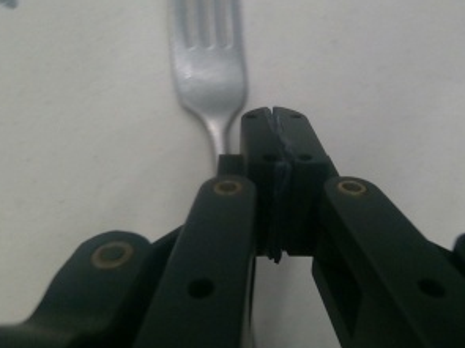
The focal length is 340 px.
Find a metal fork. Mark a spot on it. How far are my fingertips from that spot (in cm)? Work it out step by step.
Where the fingertips would meet: pixel (262, 155), depth ≈ 10.8 cm
Metal fork: pixel (204, 16), depth ≈ 11.3 cm
Ahead = object depth − fingertip depth = 11.3 − 10.8 = 0.5 cm
Right of the fingertips ≈ -1.9 cm
Down from the fingertips ≈ -4.6 cm
Total distance = √(ahead² + right² + down²) = √(0.5² + (-1.9)² + (-4.6)²) = 5.0 cm
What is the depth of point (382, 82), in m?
0.124
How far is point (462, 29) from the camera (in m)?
0.133
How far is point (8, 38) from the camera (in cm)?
10.3
